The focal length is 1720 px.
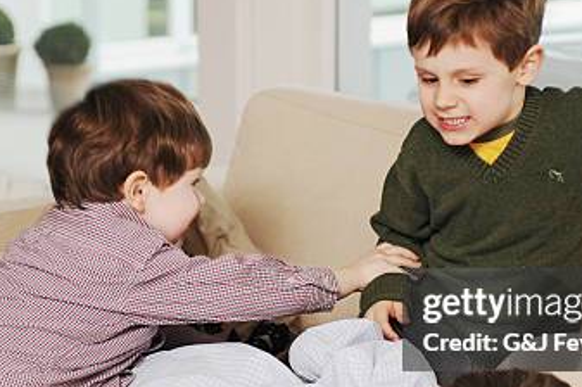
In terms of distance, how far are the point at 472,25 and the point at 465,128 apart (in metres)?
0.15

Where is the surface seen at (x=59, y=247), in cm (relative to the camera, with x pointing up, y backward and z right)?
(-7, -232, -31)

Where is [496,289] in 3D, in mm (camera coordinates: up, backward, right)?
(-137, -2452, 294)

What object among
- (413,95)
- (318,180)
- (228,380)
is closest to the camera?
(228,380)

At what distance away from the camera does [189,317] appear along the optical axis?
228cm

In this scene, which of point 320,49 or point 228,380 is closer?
point 228,380

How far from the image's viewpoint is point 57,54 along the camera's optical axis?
173 inches

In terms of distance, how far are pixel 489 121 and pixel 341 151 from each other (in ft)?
1.43

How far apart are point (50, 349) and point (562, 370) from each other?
27.0 inches

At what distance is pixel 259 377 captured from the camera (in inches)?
88.7

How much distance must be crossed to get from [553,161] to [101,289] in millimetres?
662

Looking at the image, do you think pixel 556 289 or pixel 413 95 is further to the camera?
pixel 413 95

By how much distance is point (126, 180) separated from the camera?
2.32 m

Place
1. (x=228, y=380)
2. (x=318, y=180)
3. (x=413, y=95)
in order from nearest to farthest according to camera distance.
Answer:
(x=228, y=380) < (x=318, y=180) < (x=413, y=95)

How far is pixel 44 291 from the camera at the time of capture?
229cm

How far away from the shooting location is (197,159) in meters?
2.35

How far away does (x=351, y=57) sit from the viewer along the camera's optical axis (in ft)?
12.9

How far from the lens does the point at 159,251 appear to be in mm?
2306

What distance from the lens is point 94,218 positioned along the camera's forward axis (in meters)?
2.31

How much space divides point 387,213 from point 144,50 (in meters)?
1.92

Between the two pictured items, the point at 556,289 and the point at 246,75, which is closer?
the point at 556,289

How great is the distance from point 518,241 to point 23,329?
0.71 meters

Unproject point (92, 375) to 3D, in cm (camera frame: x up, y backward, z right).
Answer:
(-24, -229, -27)
